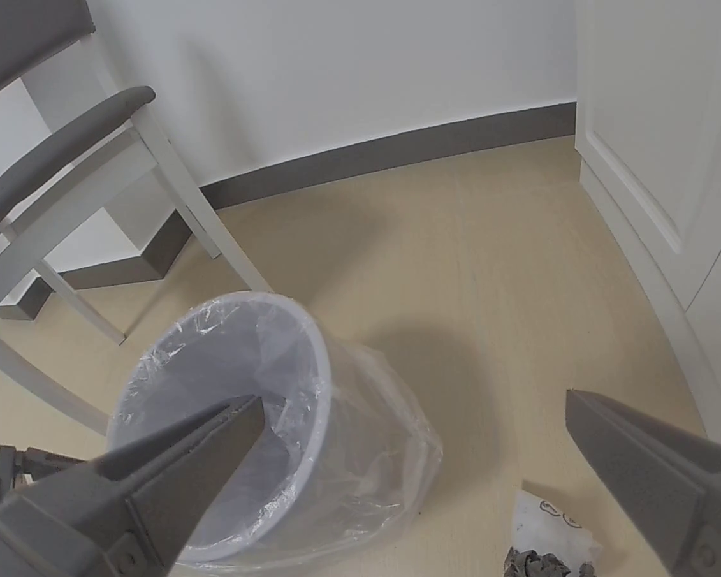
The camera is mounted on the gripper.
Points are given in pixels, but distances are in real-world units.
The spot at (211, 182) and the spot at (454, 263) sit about 0.785 m from each other.
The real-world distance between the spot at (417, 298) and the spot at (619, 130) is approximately 0.407 m.
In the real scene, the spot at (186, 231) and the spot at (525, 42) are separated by 1.047 m, point to point.
